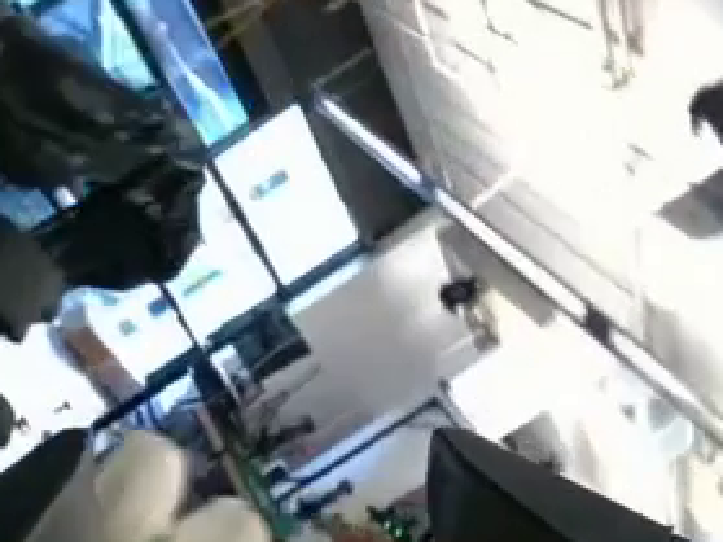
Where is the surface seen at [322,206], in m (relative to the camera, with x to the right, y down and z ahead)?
(-0.255, -0.390, 5.211)

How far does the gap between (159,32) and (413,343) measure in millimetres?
2292

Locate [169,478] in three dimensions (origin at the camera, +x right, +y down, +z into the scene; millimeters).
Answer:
(-62, 68, 266)

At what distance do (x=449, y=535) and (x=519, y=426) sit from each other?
509.1cm

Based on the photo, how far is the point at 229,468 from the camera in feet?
12.682

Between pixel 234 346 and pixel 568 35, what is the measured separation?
2148 millimetres

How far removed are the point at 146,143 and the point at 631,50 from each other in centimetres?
336.5

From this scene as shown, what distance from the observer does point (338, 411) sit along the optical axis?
4830 mm

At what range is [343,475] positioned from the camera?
14.928ft

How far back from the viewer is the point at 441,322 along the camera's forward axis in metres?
5.088

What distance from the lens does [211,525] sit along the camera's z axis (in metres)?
0.271

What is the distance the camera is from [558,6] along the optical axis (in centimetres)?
374.8

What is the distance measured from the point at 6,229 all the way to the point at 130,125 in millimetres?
150

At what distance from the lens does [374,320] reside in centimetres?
500.9

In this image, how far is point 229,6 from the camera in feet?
15.728

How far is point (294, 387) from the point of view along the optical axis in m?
4.826

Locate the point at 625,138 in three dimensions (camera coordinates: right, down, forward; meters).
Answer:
(1.074, -0.543, 3.816)
